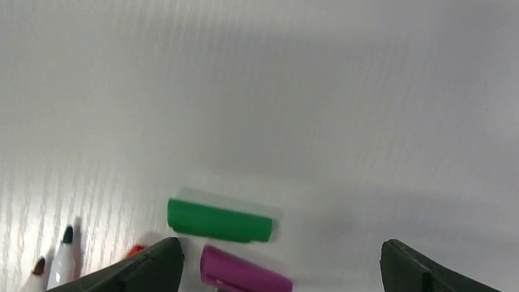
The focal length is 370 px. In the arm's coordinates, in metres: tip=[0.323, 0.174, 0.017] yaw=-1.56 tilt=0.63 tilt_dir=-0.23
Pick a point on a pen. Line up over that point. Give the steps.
Pen: at (62, 264)
Going straight down, the gripper lands at: (283, 233)
Gap right in the image ≈ -0.088 m
Gap up in the image ≈ -0.004 m
Image right, in the arm's axes = (cos(yaw), sin(yaw)) = (cos(-1.56), sin(-1.56)) = (0.011, -1.000)
Image up, in the arm's axes = (-sin(yaw), cos(yaw)) = (1.000, 0.011)
Move = gap right * image right + gap up * image up = -0.088 * (0.011, -1.000) + (-0.004) * (1.000, 0.011) = (-0.005, 0.088) m
Target = tip + move = (0.323, 0.174) + (-0.005, 0.088) = (0.318, 0.262) m
Length of the move = sqrt((-0.005)^2 + 0.088^2) = 0.088 m
Lined up before the move (within 0.02 m)? 0.088 >= 0.02, so no
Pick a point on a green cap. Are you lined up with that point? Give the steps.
Green cap: at (190, 218)
Going straight down, the gripper lands at: (283, 233)
Gap right in the image ≈ -0.038 m
Gap up in the image ≈ 0.012 m
Image right, in the arm's axes = (cos(yaw), sin(yaw)) = (cos(-1.56), sin(-1.56)) = (0.011, -1.000)
Image up, in the arm's axes = (-sin(yaw), cos(yaw)) = (1.000, 0.011)
Move = gap right * image right + gap up * image up = -0.038 * (0.011, -1.000) + 0.012 * (1.000, 0.011) = (0.012, 0.038) m
Target = tip + move = (0.323, 0.174) + (0.012, 0.038) = (0.335, 0.212) m
Length of the move = sqrt(0.012^2 + 0.038^2) = 0.040 m
Lined up (within 0.02 m)? 0.040 >= 0.02, so no
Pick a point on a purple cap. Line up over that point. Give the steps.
Purple cap: at (228, 272)
Going straight down, the gripper lands at: (283, 233)
Gap right in the image ≈ -0.024 m
Gap up in the image ≈ -0.013 m
Image right, in the arm's axes = (cos(yaw), sin(yaw)) = (cos(-1.56), sin(-1.56)) = (0.011, -1.000)
Image up, in the arm's axes = (-sin(yaw), cos(yaw)) = (1.000, 0.011)
Move = gap right * image right + gap up * image up = -0.024 * (0.011, -1.000) + (-0.013) * (1.000, 0.011) = (-0.013, 0.024) m
Target = tip + move = (0.323, 0.174) + (-0.013, 0.024) = (0.310, 0.198) m
Length of the move = sqrt((-0.013)^2 + 0.024^2) = 0.027 m
Lined up before the move (within 0.02 m)? 0.027 >= 0.02, so no
